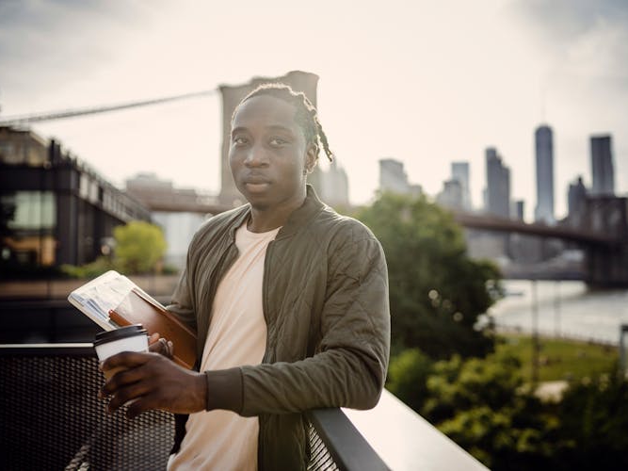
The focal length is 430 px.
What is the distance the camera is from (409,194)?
70.7 ft

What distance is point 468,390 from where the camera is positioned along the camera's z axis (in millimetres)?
8973

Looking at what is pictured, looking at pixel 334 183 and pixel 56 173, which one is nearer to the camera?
pixel 334 183

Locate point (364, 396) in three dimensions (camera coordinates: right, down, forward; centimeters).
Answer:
(14, 43, 115)

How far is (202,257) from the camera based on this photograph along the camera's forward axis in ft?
5.60

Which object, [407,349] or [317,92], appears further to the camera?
[407,349]

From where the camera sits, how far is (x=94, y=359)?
181 cm

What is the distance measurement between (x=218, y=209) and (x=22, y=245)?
1835 centimetres

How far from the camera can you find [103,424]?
1777 millimetres

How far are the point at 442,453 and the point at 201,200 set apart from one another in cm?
4208

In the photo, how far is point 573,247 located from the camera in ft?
218

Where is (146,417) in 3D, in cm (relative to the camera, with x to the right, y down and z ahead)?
(-70, 76, 179)

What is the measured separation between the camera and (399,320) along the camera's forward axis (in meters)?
16.9

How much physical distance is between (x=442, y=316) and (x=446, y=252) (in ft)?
10.1

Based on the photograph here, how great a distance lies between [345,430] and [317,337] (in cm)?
36

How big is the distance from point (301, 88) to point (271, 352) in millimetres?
1552

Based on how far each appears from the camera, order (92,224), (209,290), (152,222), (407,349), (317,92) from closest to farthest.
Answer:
(209,290), (317,92), (407,349), (92,224), (152,222)

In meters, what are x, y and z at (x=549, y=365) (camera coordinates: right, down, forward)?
(16.67, 9.23, 30.55)

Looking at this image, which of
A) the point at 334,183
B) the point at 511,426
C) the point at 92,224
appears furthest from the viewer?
the point at 92,224

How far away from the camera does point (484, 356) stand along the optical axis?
17.8m

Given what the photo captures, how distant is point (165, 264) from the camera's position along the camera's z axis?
3013cm

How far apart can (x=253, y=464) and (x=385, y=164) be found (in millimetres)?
8221
